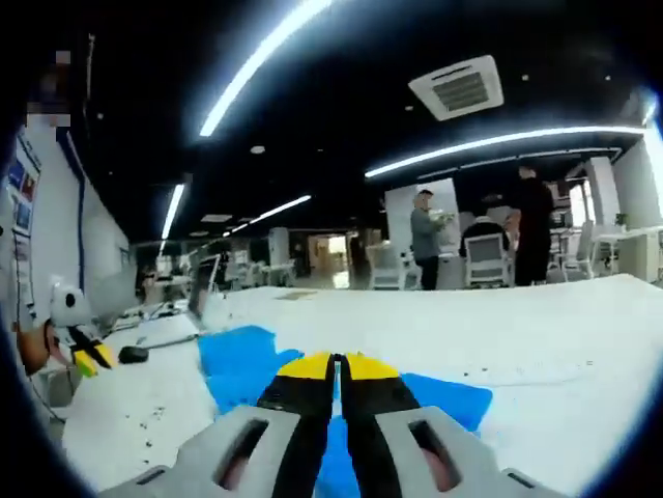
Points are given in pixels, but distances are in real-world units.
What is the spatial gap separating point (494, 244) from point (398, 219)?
8.631 feet

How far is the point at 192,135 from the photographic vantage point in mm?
2149

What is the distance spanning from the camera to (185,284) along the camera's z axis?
4123 millimetres

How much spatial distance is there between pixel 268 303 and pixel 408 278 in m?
1.823

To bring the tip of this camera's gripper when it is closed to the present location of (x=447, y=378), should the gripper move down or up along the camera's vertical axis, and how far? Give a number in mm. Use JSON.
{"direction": "down", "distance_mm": 142}

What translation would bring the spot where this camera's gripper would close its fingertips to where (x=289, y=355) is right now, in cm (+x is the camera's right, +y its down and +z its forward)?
(-9.0, 12.1, 20.5)

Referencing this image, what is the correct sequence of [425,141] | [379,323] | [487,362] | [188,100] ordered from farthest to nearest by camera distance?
[425,141], [188,100], [379,323], [487,362]

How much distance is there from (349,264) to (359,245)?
17.39 inches

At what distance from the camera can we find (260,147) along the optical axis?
9.329 feet

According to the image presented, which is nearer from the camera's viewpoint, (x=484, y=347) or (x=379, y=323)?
(x=484, y=347)

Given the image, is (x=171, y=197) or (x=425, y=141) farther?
(x=171, y=197)

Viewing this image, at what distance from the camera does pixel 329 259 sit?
4.592 metres

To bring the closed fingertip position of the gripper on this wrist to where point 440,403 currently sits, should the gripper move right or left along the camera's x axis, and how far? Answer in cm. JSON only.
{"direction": "right", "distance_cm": 10.5}

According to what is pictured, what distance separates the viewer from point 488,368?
0.816 ft

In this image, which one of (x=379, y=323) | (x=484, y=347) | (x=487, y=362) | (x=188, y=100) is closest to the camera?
(x=487, y=362)

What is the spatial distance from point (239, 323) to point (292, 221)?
4274mm

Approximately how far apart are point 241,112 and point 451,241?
367.1cm

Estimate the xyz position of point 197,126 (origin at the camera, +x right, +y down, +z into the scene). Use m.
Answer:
(-1.755, -1.570, 2.012)

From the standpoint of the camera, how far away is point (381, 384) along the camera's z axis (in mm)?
76

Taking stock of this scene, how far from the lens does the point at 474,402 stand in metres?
0.151

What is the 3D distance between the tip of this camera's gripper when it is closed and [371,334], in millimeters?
424

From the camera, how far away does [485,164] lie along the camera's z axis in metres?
3.602

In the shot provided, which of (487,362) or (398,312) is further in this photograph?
(398,312)

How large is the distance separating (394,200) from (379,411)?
15.463 feet

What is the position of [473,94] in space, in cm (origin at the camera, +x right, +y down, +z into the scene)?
(144.4, -163.7, 151.6)

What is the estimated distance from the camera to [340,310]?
776mm

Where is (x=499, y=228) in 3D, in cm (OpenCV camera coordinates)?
(173.9, -23.3, 185.3)
